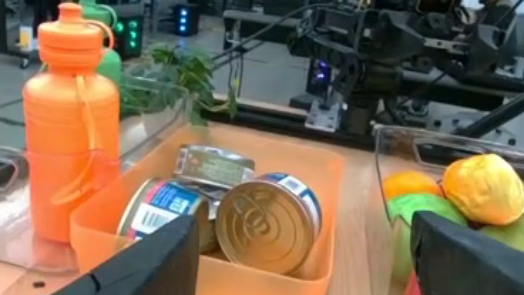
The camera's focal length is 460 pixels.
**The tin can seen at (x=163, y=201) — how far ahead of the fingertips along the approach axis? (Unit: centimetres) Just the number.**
20.1

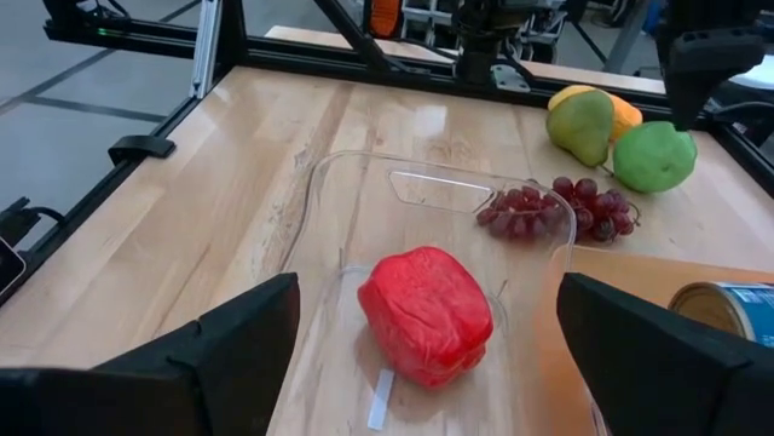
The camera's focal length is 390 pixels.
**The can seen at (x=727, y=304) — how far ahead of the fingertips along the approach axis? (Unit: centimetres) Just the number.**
11.2

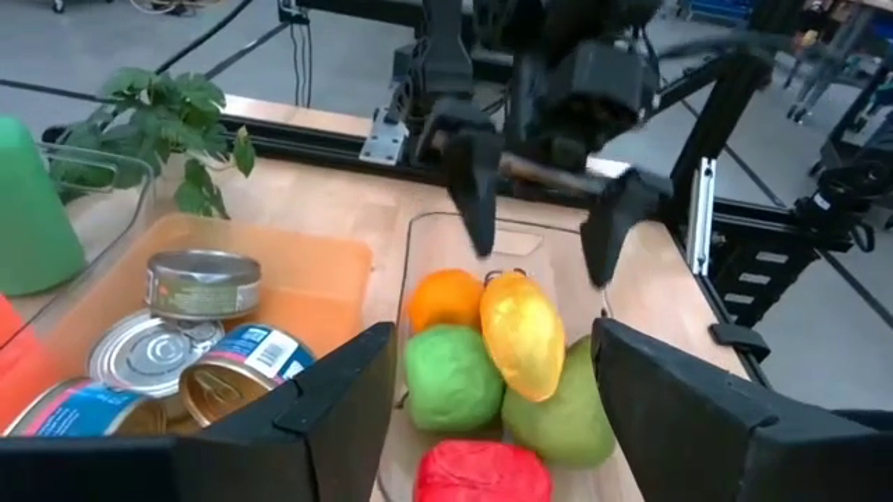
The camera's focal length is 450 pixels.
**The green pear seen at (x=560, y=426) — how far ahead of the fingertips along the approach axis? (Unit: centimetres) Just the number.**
13.4

